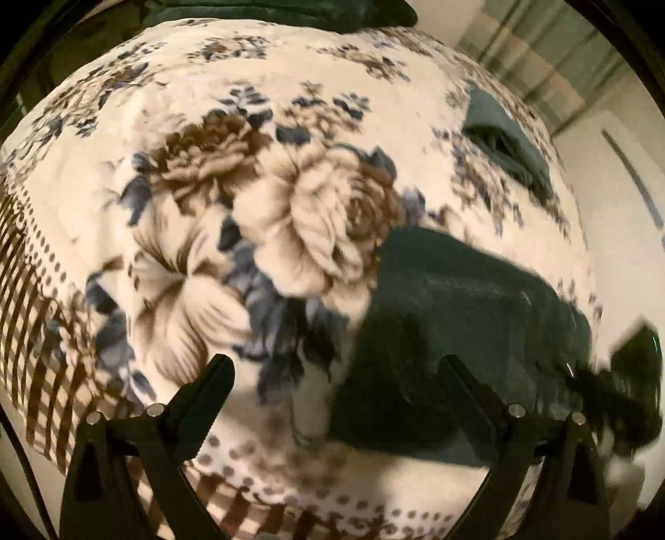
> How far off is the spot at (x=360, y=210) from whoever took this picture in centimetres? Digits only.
25.4
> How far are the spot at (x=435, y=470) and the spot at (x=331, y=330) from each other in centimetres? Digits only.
18.0
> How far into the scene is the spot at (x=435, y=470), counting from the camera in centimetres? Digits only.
18.6
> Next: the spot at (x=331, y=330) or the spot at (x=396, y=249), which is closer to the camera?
spot at (x=331, y=330)
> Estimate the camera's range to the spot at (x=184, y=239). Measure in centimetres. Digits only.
19.5
